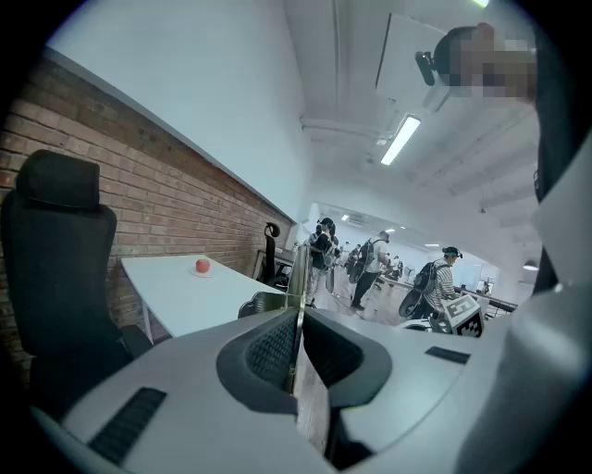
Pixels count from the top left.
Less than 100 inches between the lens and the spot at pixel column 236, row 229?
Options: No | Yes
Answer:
Yes
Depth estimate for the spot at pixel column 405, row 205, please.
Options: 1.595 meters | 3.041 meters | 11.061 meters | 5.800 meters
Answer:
3.041 meters
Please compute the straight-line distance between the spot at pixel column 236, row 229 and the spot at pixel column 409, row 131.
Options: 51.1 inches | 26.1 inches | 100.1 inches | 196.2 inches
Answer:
100.1 inches
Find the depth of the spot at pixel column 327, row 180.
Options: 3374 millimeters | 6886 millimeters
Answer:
3374 millimeters
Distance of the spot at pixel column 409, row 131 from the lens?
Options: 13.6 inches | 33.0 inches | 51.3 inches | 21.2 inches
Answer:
51.3 inches
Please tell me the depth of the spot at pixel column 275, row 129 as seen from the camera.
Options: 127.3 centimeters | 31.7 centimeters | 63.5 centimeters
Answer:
127.3 centimeters
